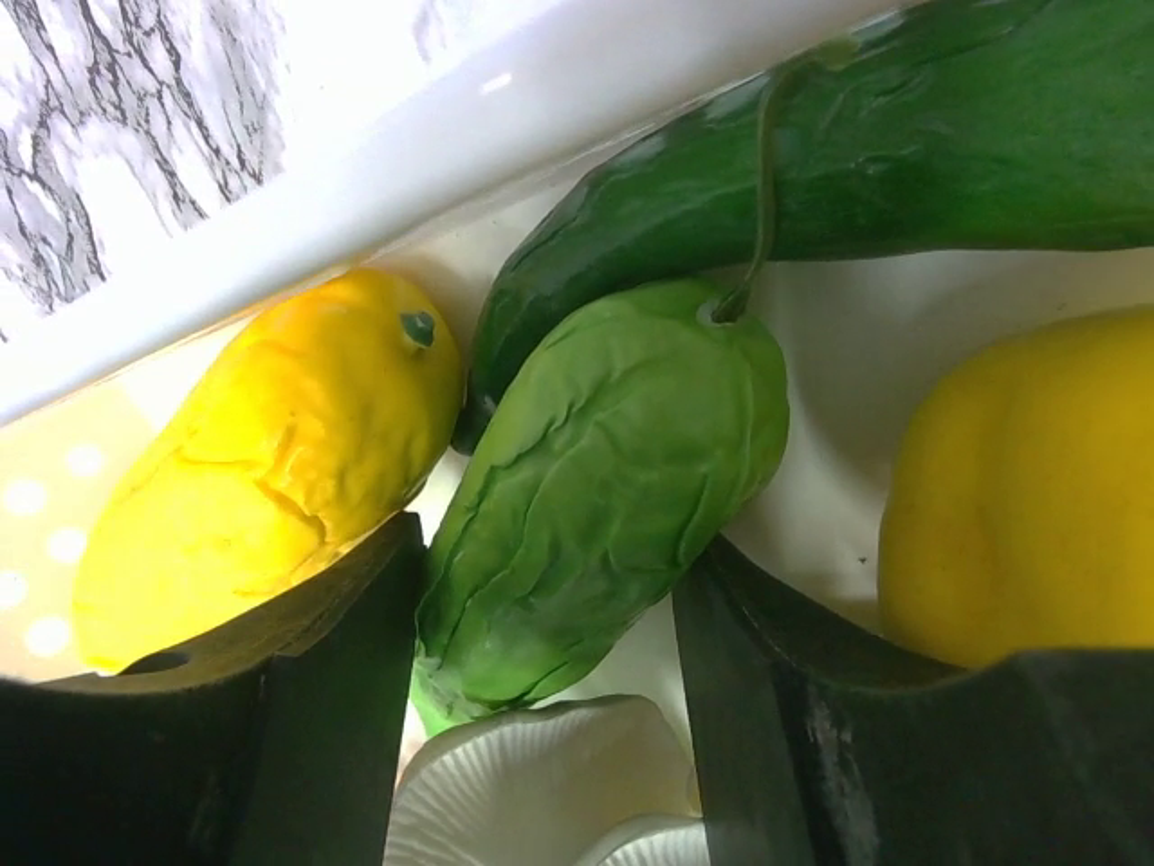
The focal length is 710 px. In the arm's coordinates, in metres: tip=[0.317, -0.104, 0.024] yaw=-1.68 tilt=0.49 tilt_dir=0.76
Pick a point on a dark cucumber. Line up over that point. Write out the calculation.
Dark cucumber: pixel (963, 125)
Where the gripper would land: (552, 530)
Offset right in the image ≈ 0.056 m
Offset up in the image ≈ 0.085 m
Image right, in the arm's axes = (cos(yaw), sin(yaw)) = (cos(-1.68), sin(-1.68)) = (-0.109, -0.994)
Image up, in the arm's axes = (-sin(yaw), cos(yaw)) = (0.994, -0.109)
Move = offset right * image right + offset up * image up = 0.056 * (-0.109, -0.994) + 0.085 * (0.994, -0.109) = (0.078, -0.065) m
Goal = tip + move = (0.317, -0.104) + (0.078, -0.065) = (0.395, -0.169) m
Distance to move = sqrt(0.078^2 + (-0.065)^2) = 0.102 m
Lined up to begin with (within 0.02 m)? 0.102 >= 0.02, so no
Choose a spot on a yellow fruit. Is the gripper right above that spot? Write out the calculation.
Yellow fruit: pixel (314, 428)
Where the gripper would land: (552, 530)
Offset right in the image ≈ -0.027 m
Offset up in the image ≈ 0.037 m
Image right, in the arm's axes = (cos(yaw), sin(yaw)) = (cos(-1.68), sin(-1.68)) = (-0.109, -0.994)
Image up, in the arm's axes = (-sin(yaw), cos(yaw)) = (0.994, -0.109)
Move = offset right * image right + offset up * image up = -0.027 * (-0.109, -0.994) + 0.037 * (0.994, -0.109) = (0.040, 0.023) m
Goal = tip + move = (0.317, -0.104) + (0.040, 0.023) = (0.357, -0.081) m
Distance to move = sqrt(0.040^2 + 0.023^2) = 0.046 m
Lined up (within 0.02 m)? 0.046 >= 0.02, so no
